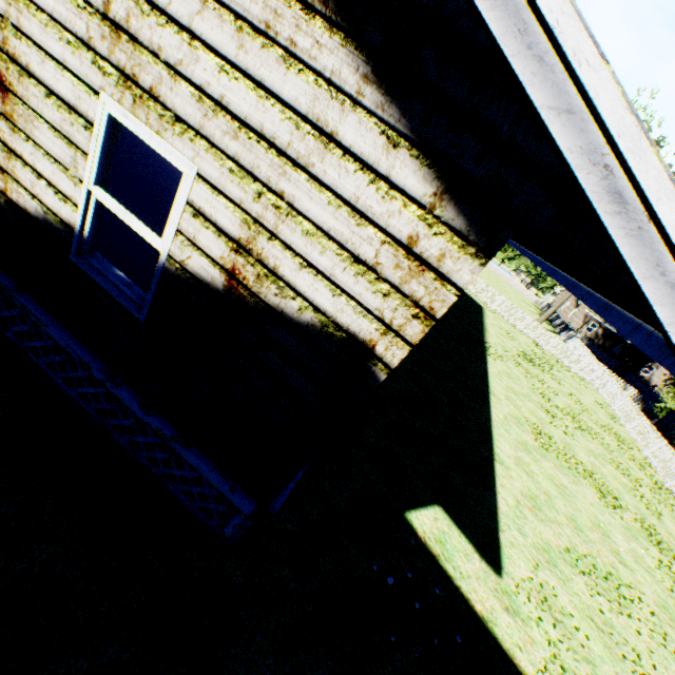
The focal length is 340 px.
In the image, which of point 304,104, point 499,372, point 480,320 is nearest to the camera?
point 304,104

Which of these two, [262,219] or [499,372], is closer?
[262,219]

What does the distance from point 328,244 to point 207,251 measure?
3.55 ft

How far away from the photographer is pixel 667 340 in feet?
4.82

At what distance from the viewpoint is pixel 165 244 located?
2898 mm

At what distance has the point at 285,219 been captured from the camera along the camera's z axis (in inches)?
95.8

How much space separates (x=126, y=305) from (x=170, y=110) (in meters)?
1.79

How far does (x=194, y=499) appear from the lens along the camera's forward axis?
14.0 ft

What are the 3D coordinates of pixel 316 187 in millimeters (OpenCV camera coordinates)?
(-139, -1014, 2277)

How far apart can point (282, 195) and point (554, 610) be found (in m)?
8.40

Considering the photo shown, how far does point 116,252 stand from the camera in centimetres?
538

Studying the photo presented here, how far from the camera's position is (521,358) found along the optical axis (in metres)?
19.7

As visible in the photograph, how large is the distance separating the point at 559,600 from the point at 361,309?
7873 millimetres

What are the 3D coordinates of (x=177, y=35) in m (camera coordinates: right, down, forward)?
(-1.09, -2.06, 2.30)

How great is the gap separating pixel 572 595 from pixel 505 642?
2772 mm

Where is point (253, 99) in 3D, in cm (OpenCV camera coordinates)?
(-56, -159, 225)

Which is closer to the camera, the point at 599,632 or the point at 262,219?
the point at 262,219

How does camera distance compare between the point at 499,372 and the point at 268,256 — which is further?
the point at 499,372

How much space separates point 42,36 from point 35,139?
818 mm

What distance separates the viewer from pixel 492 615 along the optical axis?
5.44m

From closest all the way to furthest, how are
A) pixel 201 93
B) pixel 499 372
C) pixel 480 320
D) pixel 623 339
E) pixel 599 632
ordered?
pixel 201 93 → pixel 599 632 → pixel 499 372 → pixel 480 320 → pixel 623 339

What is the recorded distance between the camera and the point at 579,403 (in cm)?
1916

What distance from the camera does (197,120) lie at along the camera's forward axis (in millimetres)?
2443
